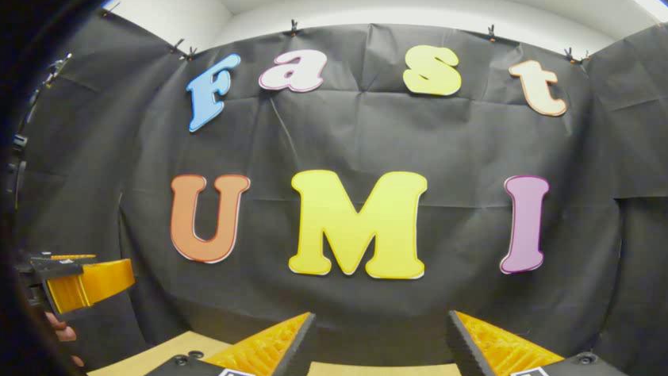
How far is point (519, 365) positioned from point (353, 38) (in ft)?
3.241

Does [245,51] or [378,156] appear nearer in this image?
[378,156]

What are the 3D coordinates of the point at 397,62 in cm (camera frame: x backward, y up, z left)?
(-72.4, 47.2, -18.4)

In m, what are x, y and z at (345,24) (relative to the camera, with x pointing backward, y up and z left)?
(-0.782, 0.701, -0.005)

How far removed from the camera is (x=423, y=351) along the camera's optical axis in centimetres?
52.3

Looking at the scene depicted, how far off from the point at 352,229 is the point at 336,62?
24.54 inches

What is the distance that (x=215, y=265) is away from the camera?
68.5cm

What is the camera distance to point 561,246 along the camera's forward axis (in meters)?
0.501

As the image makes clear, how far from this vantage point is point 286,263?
2.143 ft

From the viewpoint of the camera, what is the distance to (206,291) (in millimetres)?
662

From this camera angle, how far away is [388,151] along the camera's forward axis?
2.201ft

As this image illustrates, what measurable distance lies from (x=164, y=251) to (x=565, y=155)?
1.335 meters

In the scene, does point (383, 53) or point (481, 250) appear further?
point (383, 53)

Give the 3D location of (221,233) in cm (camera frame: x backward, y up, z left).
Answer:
(-70.7, -14.4, 34.3)

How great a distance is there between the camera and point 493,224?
563 millimetres

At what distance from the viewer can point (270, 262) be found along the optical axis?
2.171 ft

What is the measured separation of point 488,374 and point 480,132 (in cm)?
73.5

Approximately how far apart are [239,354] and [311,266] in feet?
1.863

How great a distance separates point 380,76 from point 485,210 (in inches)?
21.67

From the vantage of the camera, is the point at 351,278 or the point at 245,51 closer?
the point at 351,278

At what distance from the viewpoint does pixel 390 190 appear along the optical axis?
0.645 meters
